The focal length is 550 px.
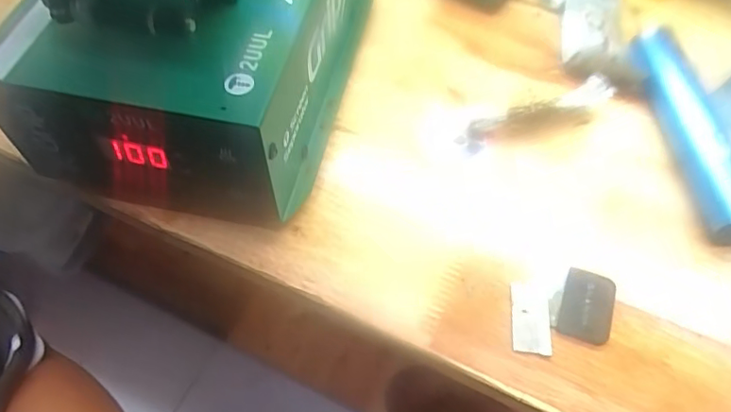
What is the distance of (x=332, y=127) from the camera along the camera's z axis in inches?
14.10

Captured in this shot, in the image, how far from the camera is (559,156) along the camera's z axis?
1.113 feet

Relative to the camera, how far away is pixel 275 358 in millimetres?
888

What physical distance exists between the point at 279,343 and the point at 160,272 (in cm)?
23.8

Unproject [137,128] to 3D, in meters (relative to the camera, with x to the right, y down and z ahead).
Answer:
(-0.107, -0.036, 0.259)

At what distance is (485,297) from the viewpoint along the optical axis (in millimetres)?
297

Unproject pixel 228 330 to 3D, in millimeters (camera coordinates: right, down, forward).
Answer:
(-226, 204, 906)

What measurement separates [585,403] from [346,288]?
0.131 metres

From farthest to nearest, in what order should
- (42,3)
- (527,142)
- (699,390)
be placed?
1. (527,142)
2. (699,390)
3. (42,3)

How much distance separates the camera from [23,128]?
11.00 inches

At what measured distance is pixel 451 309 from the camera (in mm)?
294

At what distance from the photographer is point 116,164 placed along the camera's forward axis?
11.56 inches

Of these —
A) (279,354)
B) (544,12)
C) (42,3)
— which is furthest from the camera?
(279,354)

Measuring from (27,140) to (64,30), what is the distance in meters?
0.070

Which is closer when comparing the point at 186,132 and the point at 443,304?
the point at 186,132

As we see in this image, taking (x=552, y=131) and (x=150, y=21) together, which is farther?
(x=552, y=131)

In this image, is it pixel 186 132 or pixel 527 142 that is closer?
pixel 186 132

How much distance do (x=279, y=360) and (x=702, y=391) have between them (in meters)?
0.705

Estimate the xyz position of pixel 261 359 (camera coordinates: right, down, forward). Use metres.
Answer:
(-0.170, 0.249, 0.896)

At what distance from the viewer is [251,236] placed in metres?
0.315

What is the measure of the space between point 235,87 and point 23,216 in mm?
697

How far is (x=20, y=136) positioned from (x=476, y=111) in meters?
0.257

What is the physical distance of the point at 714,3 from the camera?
1.355 feet
